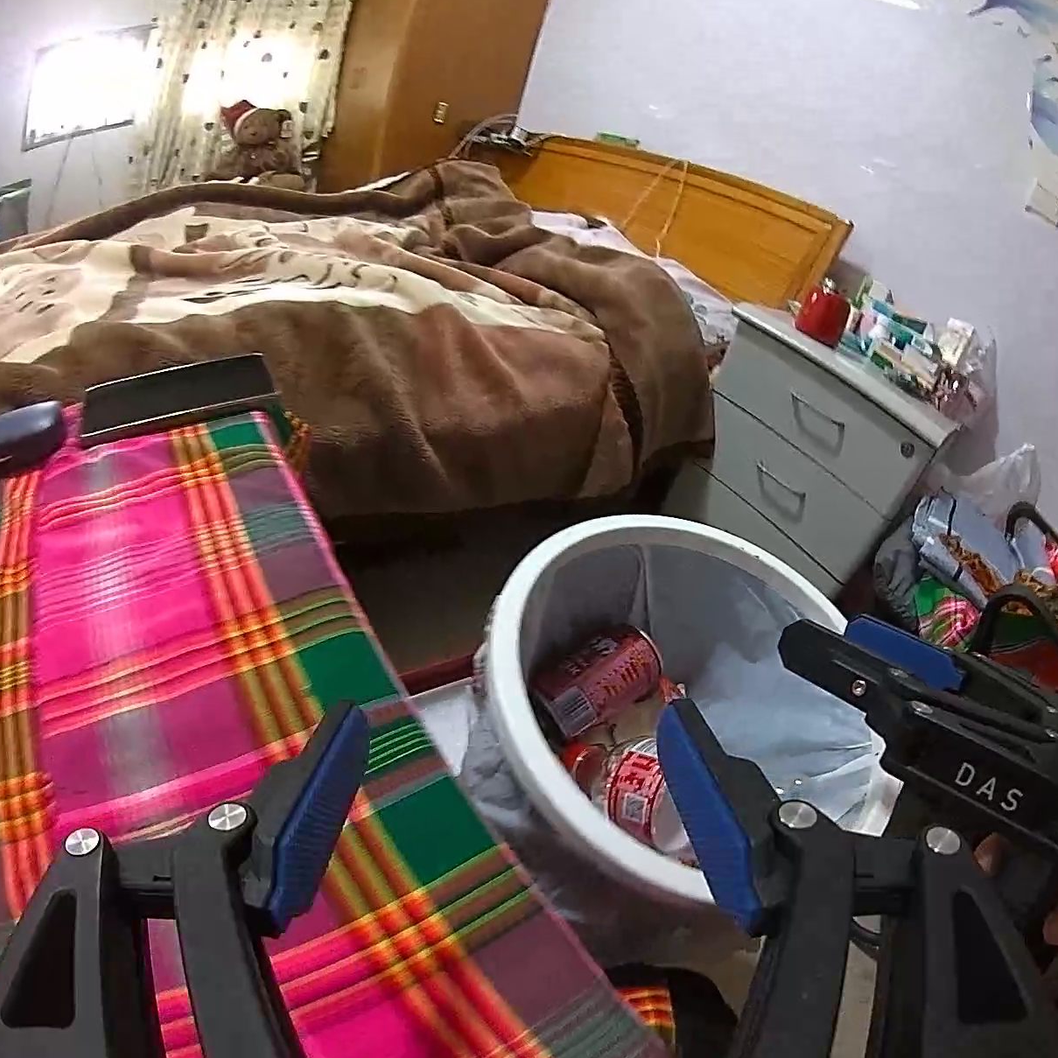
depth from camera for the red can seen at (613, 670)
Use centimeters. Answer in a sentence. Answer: Measured from the camera, the red can seen at (613, 670) is 33.1 cm away.
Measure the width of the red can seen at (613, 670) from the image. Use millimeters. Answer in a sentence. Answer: In reality, the red can seen at (613, 670) is 49 mm wide.
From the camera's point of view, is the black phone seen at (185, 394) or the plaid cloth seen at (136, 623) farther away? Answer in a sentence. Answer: Of the plaid cloth seen at (136, 623) and the black phone seen at (185, 394), the one sitting further away is the black phone.
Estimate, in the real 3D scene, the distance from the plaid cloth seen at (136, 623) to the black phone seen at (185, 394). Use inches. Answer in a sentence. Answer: Measured point to point, the plaid cloth seen at (136, 623) and the black phone seen at (185, 394) are 8.1 in apart.
